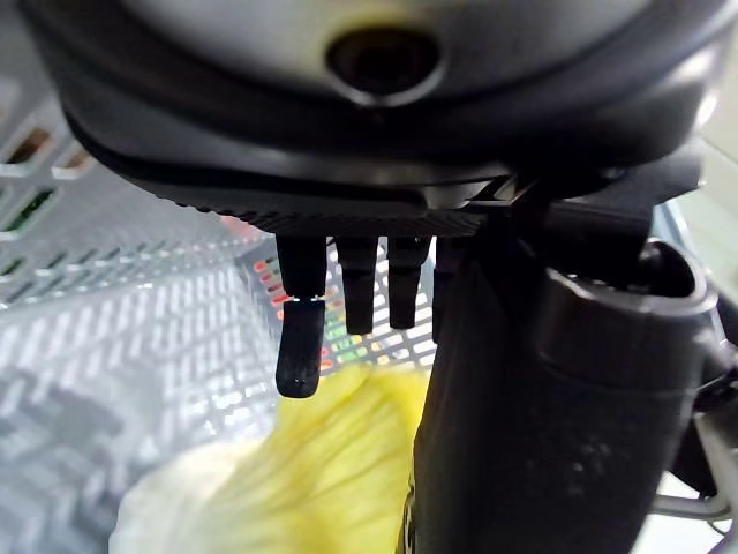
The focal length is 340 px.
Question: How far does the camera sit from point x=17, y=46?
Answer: 76 millimetres

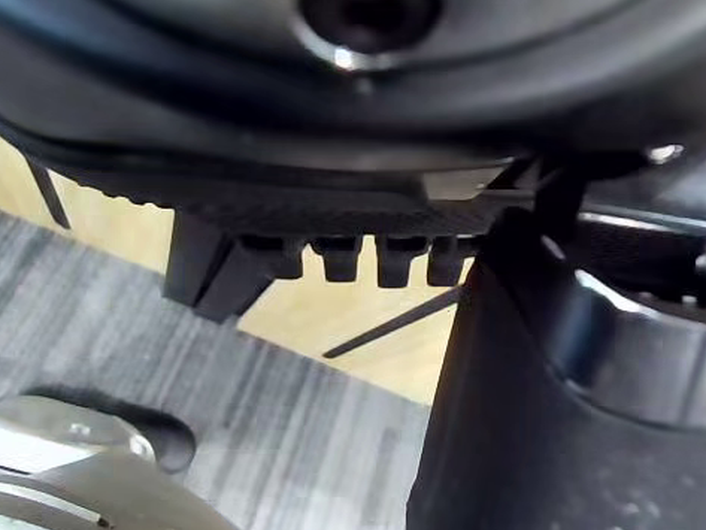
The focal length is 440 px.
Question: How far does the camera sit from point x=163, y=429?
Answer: 614 millimetres

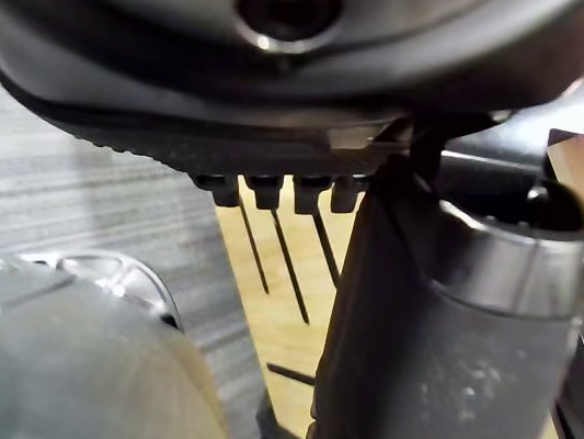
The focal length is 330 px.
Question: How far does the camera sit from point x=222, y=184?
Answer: 110 millimetres

